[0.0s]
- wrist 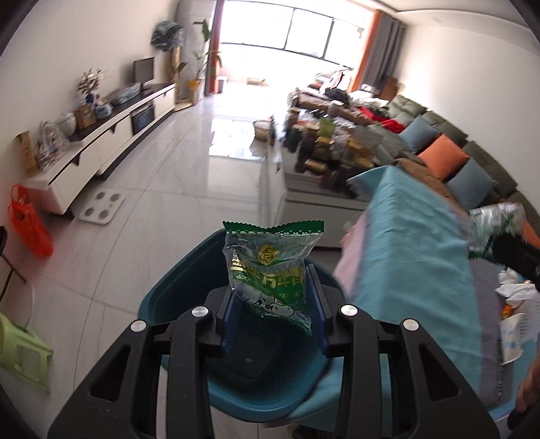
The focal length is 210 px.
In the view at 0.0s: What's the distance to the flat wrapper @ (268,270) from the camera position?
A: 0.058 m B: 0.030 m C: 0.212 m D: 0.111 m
D
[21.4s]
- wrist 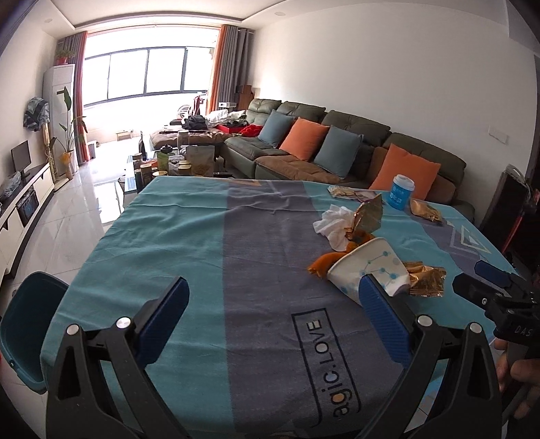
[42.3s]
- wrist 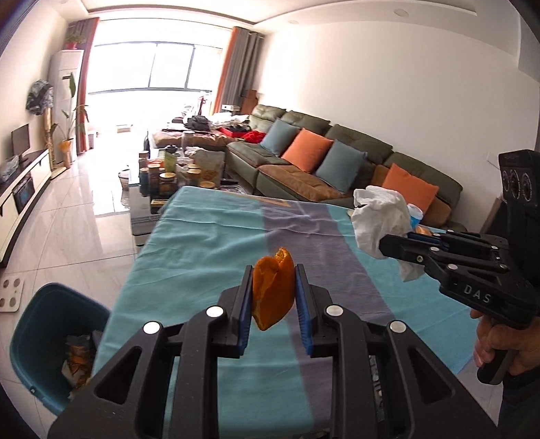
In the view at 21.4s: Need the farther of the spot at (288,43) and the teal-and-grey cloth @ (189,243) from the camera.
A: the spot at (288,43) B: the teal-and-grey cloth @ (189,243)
A
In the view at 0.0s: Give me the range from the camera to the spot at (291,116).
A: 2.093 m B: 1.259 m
B
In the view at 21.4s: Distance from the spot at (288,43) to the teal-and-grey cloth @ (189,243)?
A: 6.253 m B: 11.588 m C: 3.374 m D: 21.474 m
C
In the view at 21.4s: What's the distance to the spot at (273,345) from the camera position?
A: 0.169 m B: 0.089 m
A
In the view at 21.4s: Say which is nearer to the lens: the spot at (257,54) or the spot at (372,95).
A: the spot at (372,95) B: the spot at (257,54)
A
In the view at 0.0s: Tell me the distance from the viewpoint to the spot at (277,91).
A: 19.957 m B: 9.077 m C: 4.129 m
C
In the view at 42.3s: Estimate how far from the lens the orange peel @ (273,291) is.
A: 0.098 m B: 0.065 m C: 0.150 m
A
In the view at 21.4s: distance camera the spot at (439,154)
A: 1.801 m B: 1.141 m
B
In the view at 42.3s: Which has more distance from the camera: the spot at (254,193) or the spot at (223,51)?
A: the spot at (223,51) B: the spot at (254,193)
A
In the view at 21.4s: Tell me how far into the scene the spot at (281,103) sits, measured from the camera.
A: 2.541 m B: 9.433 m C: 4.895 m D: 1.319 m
A
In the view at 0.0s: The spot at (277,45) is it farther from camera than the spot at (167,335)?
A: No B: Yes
B
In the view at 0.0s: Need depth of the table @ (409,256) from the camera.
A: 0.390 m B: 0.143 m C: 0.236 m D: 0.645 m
C
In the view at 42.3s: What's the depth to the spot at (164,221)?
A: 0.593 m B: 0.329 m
B
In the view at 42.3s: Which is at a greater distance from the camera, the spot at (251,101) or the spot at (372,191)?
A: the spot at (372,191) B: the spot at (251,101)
B
